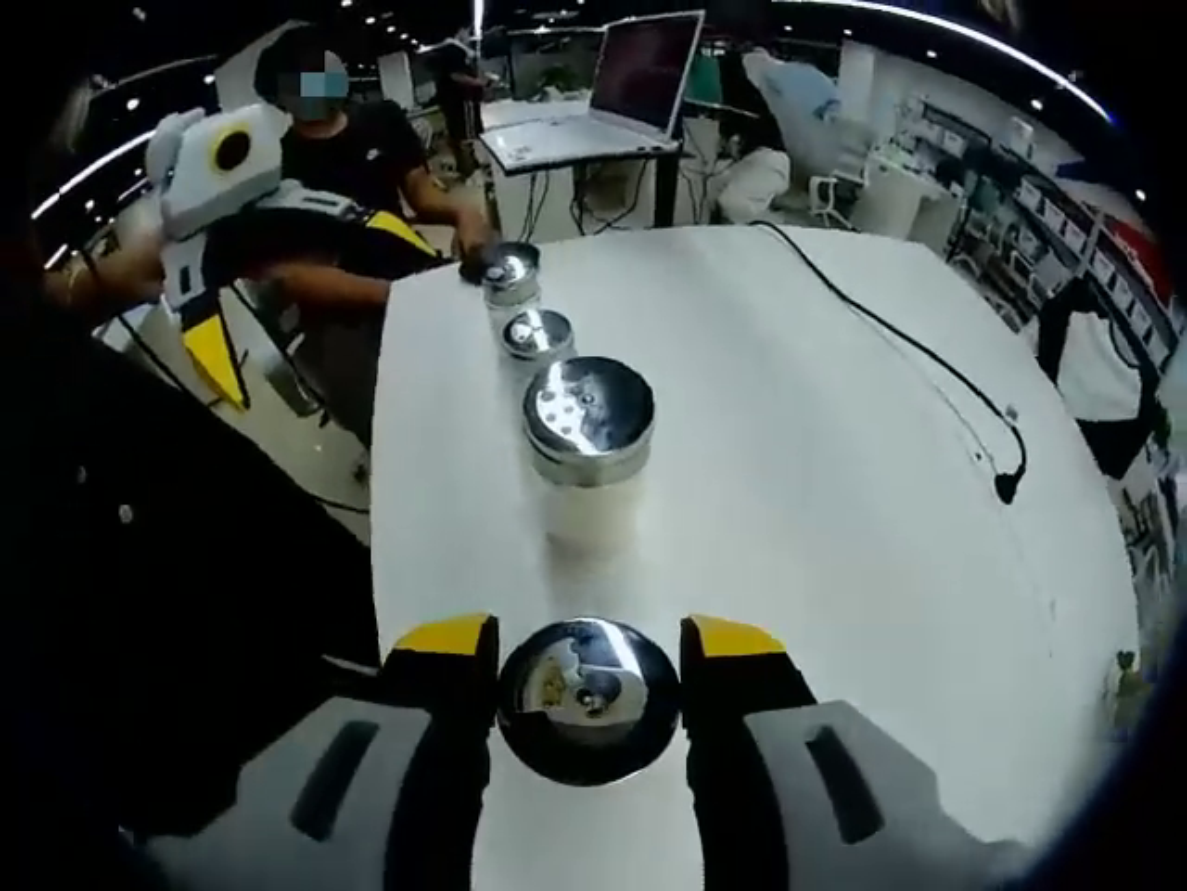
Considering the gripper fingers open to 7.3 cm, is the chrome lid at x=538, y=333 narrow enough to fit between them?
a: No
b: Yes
b
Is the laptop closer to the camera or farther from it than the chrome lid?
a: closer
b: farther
b
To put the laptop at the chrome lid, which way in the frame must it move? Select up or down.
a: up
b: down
b
